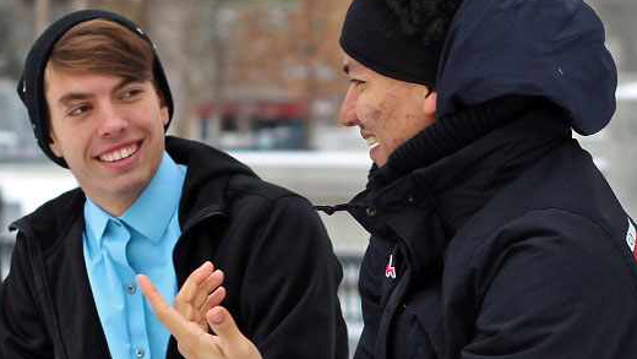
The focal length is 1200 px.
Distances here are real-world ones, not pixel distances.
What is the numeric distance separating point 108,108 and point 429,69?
1137 millimetres

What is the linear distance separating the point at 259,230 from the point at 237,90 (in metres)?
38.0

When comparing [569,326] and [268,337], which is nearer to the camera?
[569,326]

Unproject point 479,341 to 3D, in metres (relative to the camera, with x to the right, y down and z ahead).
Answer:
(0.24, 0.24, 1.79)

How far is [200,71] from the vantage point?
38132mm

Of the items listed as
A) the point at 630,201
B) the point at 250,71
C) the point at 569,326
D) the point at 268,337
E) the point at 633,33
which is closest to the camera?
the point at 569,326

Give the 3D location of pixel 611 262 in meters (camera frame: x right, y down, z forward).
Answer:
(0.43, 0.12, 1.79)

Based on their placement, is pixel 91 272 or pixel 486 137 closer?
pixel 486 137

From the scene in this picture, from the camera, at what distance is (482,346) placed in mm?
1777

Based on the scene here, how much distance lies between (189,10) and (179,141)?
116 feet

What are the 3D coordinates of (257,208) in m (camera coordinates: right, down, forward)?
(-0.15, 0.07, 2.89)

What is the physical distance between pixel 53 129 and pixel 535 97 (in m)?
1.46

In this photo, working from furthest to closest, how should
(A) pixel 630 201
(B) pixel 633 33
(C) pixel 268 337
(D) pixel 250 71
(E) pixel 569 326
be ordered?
1. (D) pixel 250 71
2. (B) pixel 633 33
3. (A) pixel 630 201
4. (C) pixel 268 337
5. (E) pixel 569 326

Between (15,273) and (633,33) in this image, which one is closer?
(15,273)

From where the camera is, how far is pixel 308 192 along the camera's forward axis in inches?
360

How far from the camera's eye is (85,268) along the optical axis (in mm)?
2963

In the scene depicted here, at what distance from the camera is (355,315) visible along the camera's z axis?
8144 mm

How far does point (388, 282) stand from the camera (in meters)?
2.11

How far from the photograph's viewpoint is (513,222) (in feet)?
5.96

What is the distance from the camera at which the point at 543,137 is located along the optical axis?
6.35ft

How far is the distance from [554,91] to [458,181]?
218 mm

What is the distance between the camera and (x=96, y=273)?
116 inches

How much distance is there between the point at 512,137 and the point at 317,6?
3024cm
